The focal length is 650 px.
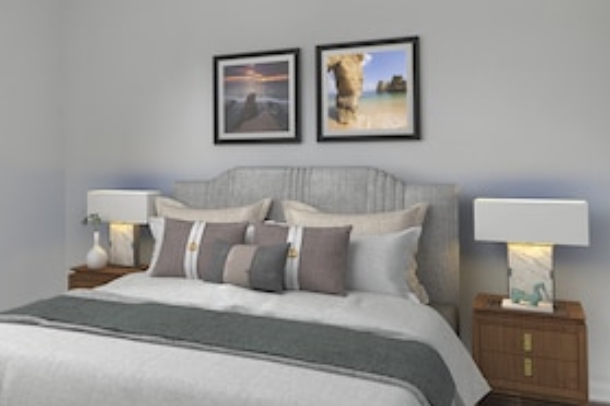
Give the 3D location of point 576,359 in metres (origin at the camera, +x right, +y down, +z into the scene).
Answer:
(1.20, 0.71, 3.48)

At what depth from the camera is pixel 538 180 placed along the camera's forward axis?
3.94m

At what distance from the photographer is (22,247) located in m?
4.41

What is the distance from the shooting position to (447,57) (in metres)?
4.03

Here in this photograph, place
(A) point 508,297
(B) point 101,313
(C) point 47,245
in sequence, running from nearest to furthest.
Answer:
(B) point 101,313 < (A) point 508,297 < (C) point 47,245

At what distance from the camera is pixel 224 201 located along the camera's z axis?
4.25m

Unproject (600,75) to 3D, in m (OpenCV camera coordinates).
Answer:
(1.49, -0.69, 3.82)

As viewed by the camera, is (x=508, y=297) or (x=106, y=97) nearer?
(x=508, y=297)

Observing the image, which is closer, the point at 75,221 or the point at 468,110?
the point at 468,110

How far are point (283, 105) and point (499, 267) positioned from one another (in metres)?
1.56

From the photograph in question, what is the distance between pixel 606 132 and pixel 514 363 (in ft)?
4.32

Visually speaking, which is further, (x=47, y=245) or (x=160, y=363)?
(x=47, y=245)

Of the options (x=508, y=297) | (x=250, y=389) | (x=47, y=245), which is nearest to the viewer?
(x=250, y=389)

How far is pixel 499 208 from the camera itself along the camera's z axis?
3582mm

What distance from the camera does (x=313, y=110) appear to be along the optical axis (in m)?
4.26

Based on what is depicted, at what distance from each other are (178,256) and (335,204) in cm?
103

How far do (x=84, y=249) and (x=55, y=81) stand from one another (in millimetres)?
1322

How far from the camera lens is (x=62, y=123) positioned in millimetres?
4811

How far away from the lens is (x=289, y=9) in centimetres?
426

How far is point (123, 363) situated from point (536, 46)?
287 cm

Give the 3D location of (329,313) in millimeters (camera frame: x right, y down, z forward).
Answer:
(77, 471, 2978)

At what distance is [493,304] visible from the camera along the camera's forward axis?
3.68m

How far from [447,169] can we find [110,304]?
2.15 meters
